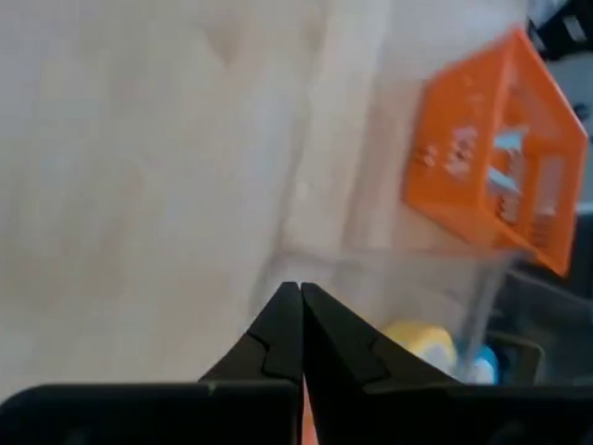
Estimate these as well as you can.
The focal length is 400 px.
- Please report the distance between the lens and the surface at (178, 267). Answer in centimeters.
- approx. 17 centimeters
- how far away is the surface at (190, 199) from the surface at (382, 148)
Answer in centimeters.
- approx. 14 centimeters
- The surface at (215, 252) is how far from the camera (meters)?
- approx. 0.18 meters
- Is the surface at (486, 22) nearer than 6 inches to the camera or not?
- no
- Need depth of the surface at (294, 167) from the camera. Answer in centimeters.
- approx. 21 centimeters
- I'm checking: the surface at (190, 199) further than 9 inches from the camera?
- no
